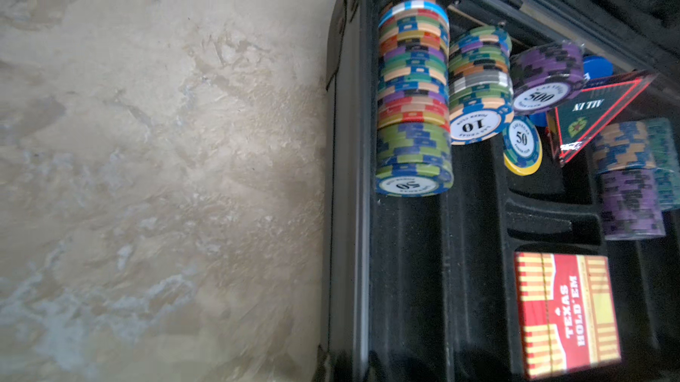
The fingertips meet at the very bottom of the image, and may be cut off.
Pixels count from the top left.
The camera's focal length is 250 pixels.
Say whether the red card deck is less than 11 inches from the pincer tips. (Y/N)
Y
